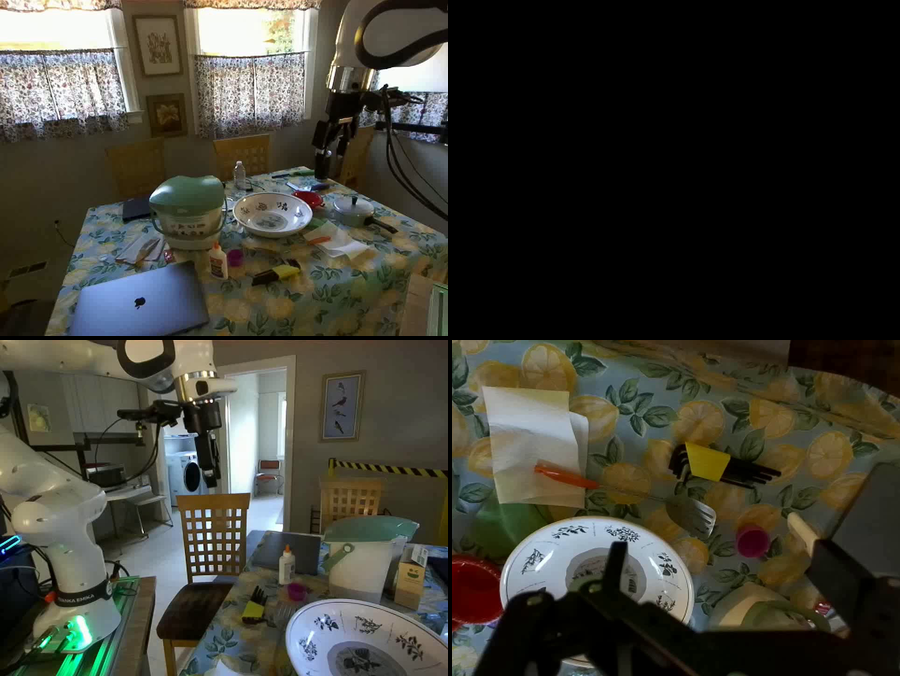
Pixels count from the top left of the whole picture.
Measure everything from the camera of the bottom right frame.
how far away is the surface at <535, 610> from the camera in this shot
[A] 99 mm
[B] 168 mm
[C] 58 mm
A
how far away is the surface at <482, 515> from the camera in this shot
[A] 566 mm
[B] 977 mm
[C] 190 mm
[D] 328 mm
A
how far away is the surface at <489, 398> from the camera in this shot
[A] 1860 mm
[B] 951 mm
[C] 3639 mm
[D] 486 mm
D
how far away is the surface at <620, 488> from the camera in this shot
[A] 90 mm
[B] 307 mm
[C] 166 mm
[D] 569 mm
D
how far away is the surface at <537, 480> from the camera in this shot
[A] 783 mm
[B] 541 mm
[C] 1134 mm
B
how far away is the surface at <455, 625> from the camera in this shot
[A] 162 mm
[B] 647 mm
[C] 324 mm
B
